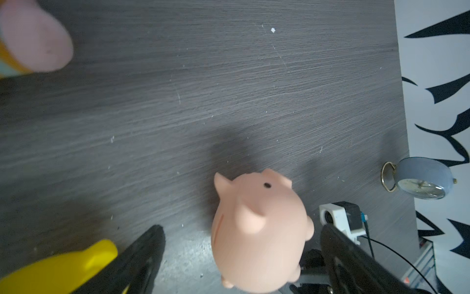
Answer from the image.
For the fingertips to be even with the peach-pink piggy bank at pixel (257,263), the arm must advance 0.013 metres.
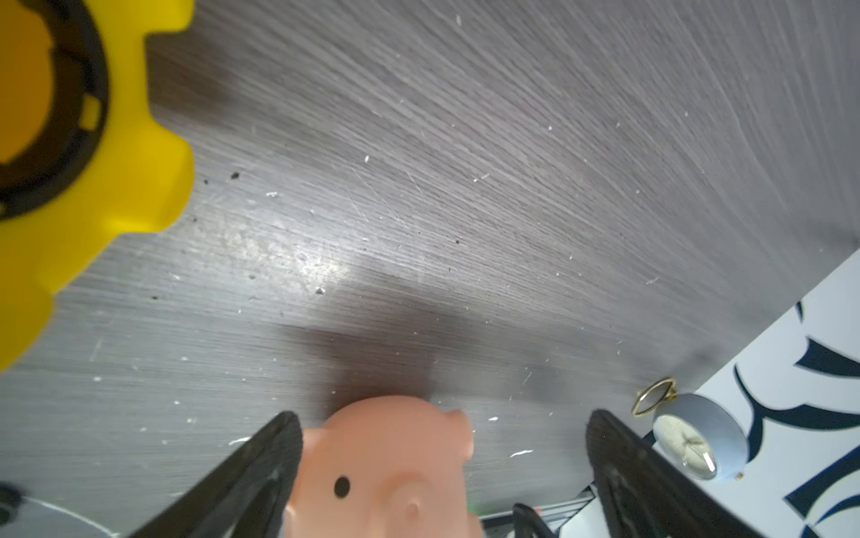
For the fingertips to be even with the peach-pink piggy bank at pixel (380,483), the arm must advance 0.025 metres.
